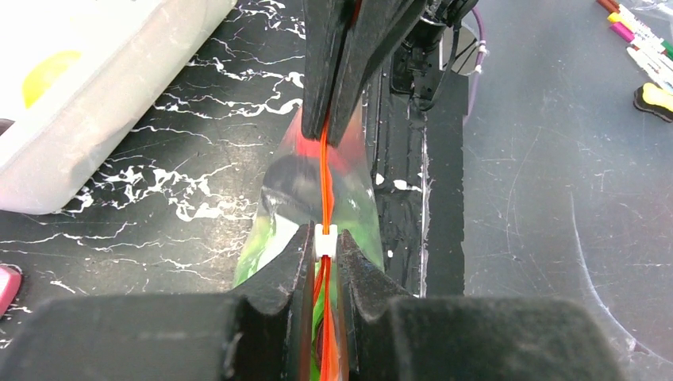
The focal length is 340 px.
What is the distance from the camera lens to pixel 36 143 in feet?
0.895

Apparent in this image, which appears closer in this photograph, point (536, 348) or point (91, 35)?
point (536, 348)

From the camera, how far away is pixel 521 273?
1.421 ft

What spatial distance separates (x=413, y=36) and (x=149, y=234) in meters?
0.414

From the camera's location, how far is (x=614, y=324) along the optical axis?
1.425 ft

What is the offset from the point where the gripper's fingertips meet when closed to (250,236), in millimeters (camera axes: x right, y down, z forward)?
(-86, 28, 229)

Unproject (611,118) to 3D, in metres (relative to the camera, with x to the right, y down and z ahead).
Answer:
(0.429, -0.115, 0.517)

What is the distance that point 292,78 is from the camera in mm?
456

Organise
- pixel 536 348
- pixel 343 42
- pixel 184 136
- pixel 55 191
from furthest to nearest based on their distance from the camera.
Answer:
pixel 184 136, pixel 55 191, pixel 343 42, pixel 536 348

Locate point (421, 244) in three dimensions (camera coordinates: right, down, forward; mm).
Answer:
(111, 62, 423)

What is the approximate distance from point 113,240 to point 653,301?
67.7cm

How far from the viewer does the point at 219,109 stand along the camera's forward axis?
1.409ft

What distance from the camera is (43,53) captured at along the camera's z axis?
1.342 ft

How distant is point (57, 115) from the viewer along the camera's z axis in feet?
0.871

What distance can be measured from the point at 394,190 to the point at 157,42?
1.018ft

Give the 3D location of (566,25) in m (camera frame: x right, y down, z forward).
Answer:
(0.384, -0.275, 0.552)

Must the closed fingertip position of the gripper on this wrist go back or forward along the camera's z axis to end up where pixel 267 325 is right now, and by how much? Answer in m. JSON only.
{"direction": "back", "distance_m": 0.101}

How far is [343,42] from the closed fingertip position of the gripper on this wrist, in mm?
78

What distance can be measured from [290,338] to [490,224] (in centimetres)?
43.0

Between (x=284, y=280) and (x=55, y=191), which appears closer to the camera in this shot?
(x=284, y=280)

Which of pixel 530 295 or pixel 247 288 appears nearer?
pixel 247 288

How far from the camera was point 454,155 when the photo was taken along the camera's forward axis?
0.460m

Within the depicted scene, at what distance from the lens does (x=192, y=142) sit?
41.4cm

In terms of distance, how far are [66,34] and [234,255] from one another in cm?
34.7

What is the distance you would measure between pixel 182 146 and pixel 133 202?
0.277ft

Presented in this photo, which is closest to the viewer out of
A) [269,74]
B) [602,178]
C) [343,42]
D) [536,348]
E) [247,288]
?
[536,348]

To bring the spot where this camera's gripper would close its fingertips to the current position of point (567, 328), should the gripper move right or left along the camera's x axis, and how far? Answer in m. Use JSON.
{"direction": "right", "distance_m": 0.024}
